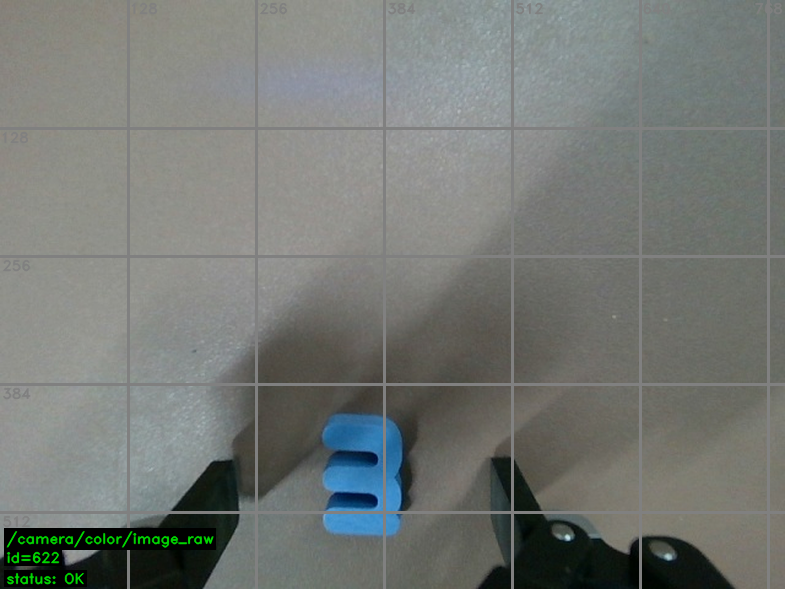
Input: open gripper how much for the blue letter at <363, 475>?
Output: I'd put it at 2.4 cm.
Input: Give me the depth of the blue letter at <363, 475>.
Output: Its depth is about 14.2 cm.
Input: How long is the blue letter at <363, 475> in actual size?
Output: 3.8 cm or so.
